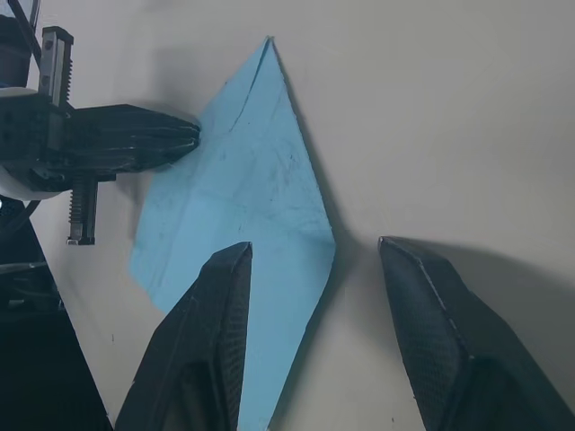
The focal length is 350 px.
Prompt: Tell me the distance between the camera and the surface at [400, 311]. I need it in cm.
Response: around 8.4 cm

Prompt: Tell me the distance between the camera and the surface at [304, 162]. I need it in cm.
Response: around 12.7 cm

Prompt: Tell me the distance between the camera and the surface at [318, 399]. I need it in cm.
Response: around 11.2 cm

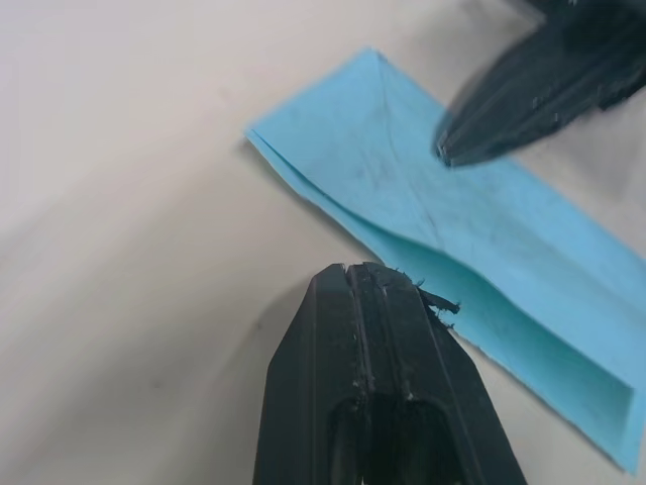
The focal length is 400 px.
Prompt: Tell me the distance between the camera and the surface at [231, 302]. I need it in cm.
Response: around 9.4 cm

Prompt: Tell me the distance between the camera and the surface at [348, 171]. I need it in cm.
Response: around 11.5 cm

Prompt: Tell me the distance between the camera and the surface at [492, 135]. I need it in cm.
Response: around 12.9 cm

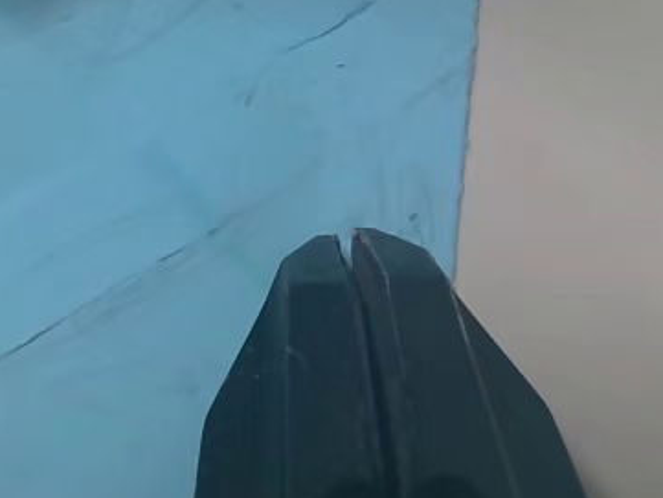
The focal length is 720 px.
Prompt: Tell me the distance between the camera and the surface at [296, 405]. I need it in cm.
Response: around 6.6 cm

Prompt: Tell me the distance between the camera and the surface at [28, 188]. I need it in cm.
Response: around 10.7 cm

Prompt: Tell me the distance between the camera and the surface at [445, 48]. I need it in cm.
Response: around 12.0 cm

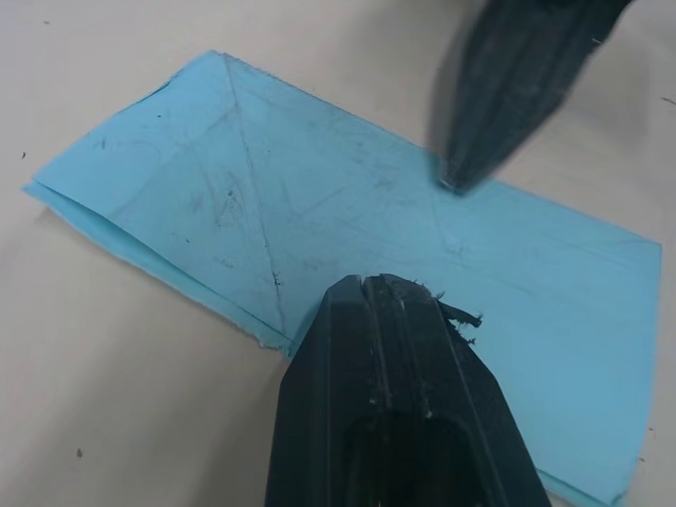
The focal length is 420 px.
Prompt: Tell me the distance between the camera and the surface at [7, 340]. I need it in cm.
Response: around 8.6 cm

Prompt: Tell me the distance between the camera and the surface at [231, 277]. I need it in cm.
Response: around 9.5 cm

Prompt: Tell me the distance between the camera and the surface at [261, 278]. I need it in cm.
Response: around 9.6 cm

